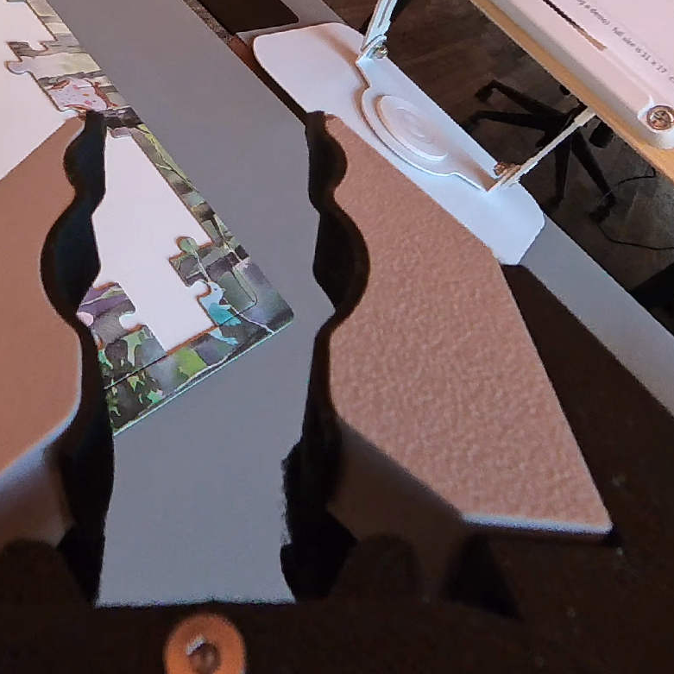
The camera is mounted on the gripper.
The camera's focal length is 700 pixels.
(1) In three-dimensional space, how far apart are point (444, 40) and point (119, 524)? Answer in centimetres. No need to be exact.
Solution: 314 cm
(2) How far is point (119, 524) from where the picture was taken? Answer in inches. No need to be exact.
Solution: 9 in
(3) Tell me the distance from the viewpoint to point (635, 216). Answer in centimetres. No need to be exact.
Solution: 302 cm
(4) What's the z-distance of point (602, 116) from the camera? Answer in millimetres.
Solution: 358 mm
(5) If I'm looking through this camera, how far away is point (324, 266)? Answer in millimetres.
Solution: 111 mm
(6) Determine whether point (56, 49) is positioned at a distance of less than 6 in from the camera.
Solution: No
